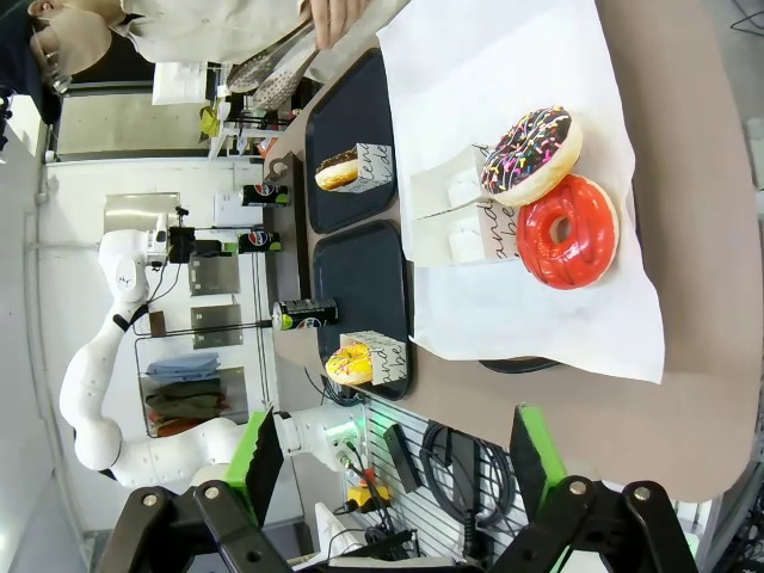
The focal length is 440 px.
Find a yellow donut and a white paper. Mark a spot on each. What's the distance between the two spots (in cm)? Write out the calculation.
Yellow donut: at (349, 367), depth ≈ 58.8 cm
White paper: at (470, 66), depth ≈ 39.0 cm
Offset across the image ≈ 35.3 cm
Depth offset = 58.8 − 39.0 = 19.8 cm
Distance = √(offset across the image² + depth offset²) = √(35.3² + 19.8²) = 40.5 cm
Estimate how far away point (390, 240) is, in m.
0.580
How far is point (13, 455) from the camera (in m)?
2.034
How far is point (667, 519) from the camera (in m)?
0.070
